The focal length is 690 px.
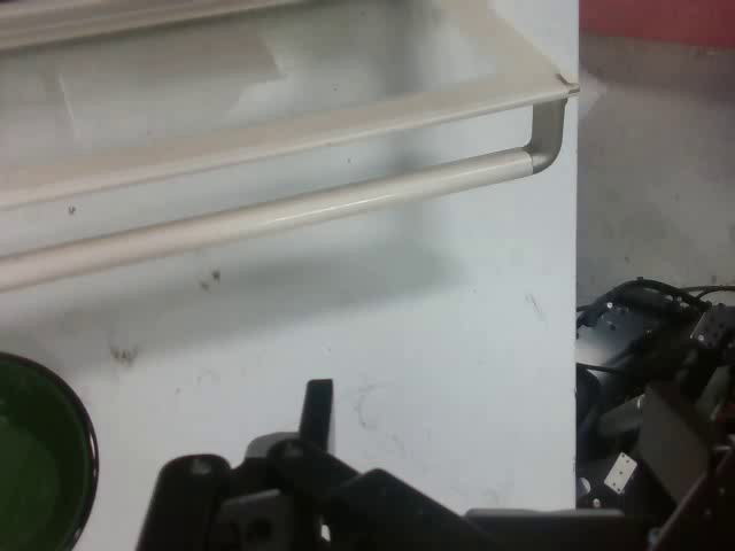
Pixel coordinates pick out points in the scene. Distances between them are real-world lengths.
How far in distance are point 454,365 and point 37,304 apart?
0.31 m

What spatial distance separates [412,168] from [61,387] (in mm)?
310

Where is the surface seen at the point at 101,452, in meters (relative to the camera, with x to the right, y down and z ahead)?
(-0.187, 0.125, 0.492)

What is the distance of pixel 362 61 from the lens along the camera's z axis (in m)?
0.59

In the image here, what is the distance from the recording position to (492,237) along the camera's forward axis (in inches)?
22.40

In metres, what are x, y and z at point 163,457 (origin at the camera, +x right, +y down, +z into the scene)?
(-0.144, 0.129, 0.492)

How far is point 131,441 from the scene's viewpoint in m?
0.49

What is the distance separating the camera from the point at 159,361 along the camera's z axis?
20.12 inches

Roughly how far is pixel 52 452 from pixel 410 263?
289mm

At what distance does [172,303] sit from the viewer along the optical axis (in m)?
0.53

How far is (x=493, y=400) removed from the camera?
0.53 meters

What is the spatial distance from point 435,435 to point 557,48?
0.37m

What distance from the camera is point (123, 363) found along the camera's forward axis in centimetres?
50.8

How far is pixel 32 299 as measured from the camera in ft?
1.69

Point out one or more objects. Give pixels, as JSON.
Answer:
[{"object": "pale bar", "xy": [287, 214]}]
